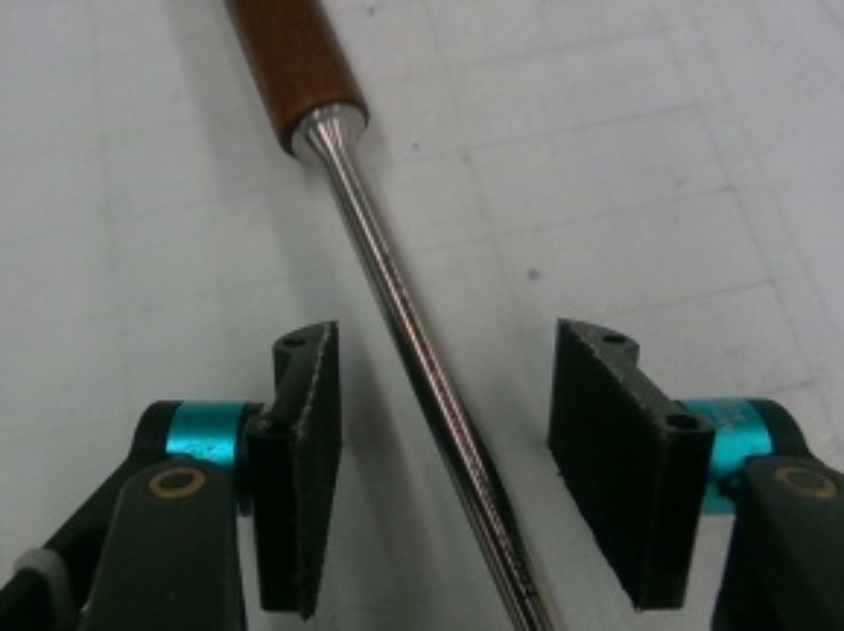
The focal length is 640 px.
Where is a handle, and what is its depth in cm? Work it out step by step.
Pixel: (299, 65)
Endpoints: (255, 78), (338, 43)
Apparent size = √((338 - 255)² + (78 - 43)²) = 90 px
Actual size ≈ 1.6 cm
Depth = focal length · actual size / apparent size = 640 · 1.6 / 90 = 11.4 cm
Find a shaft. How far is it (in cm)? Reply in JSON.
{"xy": [325, 138], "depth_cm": 10.9}
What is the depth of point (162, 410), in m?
0.076
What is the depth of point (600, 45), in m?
0.131
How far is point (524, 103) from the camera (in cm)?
12.7
